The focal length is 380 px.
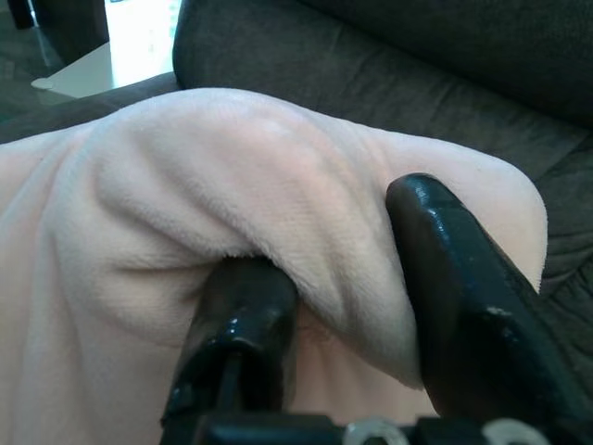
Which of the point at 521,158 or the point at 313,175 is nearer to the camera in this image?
the point at 313,175

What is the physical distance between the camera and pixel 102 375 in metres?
0.08

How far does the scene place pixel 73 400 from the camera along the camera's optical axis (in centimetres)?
8.6

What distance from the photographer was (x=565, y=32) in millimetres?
377

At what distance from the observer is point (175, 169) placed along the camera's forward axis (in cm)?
6.8

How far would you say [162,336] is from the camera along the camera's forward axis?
0.07 meters

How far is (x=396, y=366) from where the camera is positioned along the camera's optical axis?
64mm

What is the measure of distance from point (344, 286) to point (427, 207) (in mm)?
23

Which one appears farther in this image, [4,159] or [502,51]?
[502,51]

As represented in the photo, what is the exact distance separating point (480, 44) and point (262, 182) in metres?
0.45

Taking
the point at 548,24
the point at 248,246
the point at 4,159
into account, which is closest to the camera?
the point at 248,246

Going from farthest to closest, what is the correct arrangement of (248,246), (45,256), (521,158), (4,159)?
1. (521,158)
2. (4,159)
3. (45,256)
4. (248,246)

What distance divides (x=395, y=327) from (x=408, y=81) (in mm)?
464

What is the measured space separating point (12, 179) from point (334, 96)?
43.5 cm

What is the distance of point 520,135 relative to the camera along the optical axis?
445 millimetres

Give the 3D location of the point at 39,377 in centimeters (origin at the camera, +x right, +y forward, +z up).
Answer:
(-6.0, 8.7, -3.8)

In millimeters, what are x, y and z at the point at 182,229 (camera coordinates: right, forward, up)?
(-20, 65, -3)

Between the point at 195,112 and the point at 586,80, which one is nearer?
the point at 195,112

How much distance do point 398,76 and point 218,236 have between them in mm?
467

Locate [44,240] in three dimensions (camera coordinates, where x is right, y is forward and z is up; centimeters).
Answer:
(-5.9, 8.6, -0.6)

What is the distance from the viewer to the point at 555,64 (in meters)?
0.40

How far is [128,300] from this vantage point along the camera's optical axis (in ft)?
0.23

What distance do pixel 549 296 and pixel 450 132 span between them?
0.836 feet
